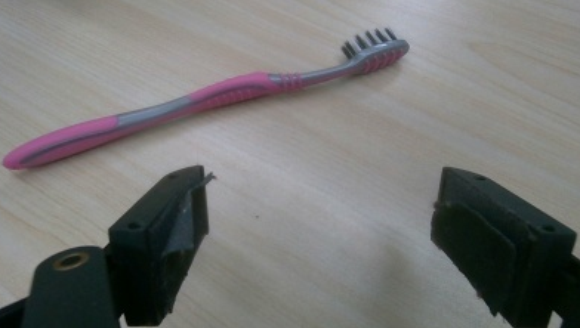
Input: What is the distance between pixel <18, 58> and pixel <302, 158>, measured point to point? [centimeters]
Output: About 15.8cm.
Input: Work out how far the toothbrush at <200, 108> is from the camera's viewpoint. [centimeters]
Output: About 14.8cm.
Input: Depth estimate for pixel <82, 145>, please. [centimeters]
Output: About 13.8cm.
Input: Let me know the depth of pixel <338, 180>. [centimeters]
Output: About 13.8cm.
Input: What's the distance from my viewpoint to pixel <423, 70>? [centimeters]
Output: About 16.2cm.
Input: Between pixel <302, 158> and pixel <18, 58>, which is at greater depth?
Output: Pixel <18, 58>.
